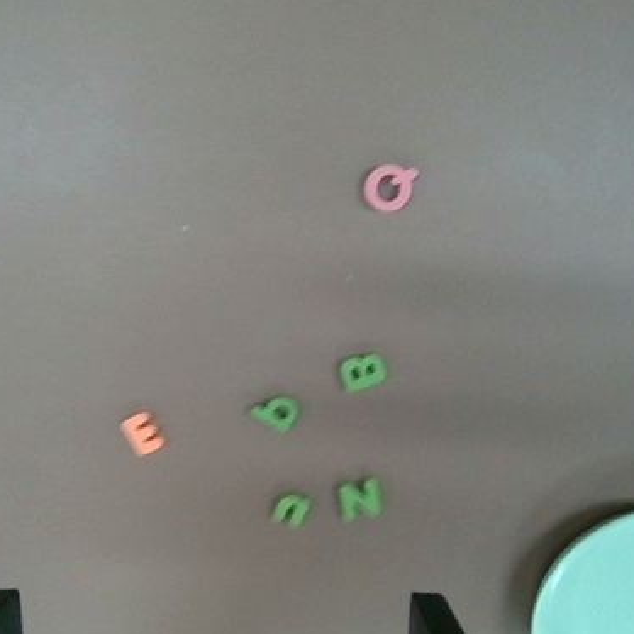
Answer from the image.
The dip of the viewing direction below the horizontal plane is 78 deg.
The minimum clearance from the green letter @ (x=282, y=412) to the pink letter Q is 6 in.
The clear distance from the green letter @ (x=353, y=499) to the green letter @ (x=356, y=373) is 3 in.
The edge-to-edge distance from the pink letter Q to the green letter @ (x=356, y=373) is 4 in.
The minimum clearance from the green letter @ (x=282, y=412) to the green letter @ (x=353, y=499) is 3 in.
